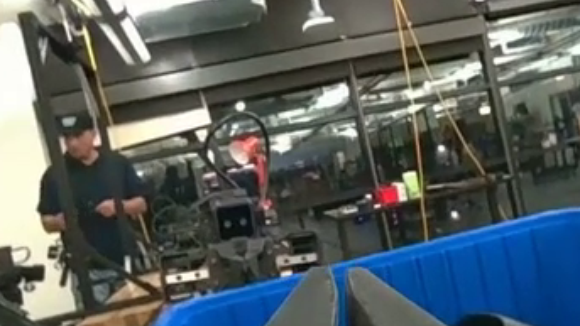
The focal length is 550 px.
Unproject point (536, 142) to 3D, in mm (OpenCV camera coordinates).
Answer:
(2200, -178, 4878)

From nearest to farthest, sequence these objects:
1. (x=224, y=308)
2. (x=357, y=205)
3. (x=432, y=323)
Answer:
(x=432, y=323) < (x=224, y=308) < (x=357, y=205)

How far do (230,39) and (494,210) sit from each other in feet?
8.951

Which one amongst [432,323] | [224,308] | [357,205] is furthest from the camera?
[357,205]

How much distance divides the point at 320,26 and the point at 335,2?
252mm

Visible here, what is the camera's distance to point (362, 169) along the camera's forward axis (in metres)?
4.849

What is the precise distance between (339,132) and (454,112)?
1.048 meters

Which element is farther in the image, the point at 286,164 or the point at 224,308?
the point at 286,164

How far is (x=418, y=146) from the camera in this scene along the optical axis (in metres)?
4.878

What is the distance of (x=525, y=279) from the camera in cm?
54.9

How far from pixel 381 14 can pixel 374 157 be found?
4.143ft

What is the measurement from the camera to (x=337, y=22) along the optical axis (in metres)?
4.894

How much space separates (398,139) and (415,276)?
14.541ft

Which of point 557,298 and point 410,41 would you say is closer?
point 557,298

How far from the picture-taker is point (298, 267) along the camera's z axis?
2.043 feet

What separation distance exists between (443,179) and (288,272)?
176.06 inches

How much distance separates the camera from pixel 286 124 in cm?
484.5

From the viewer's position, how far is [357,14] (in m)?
4.912

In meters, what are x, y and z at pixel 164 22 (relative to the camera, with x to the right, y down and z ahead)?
(-0.970, -1.085, 4.395)

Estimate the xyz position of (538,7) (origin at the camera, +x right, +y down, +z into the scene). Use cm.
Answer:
(223.4, -139.1, 498.6)

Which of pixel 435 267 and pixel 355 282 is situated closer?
pixel 355 282

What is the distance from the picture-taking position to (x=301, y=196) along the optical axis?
479.7 centimetres

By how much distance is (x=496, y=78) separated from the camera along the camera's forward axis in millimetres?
4928
